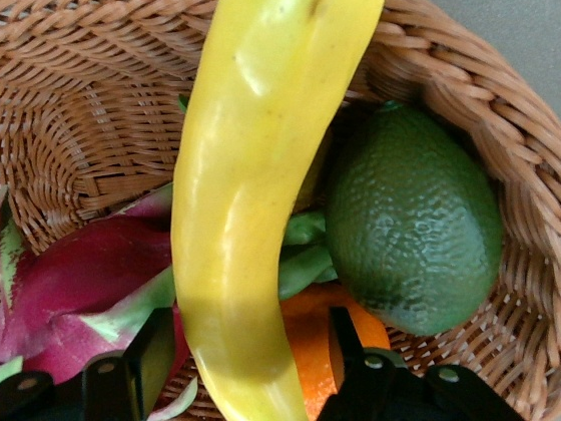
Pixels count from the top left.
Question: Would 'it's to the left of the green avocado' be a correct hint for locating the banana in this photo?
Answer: yes

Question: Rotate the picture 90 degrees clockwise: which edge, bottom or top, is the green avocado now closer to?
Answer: bottom

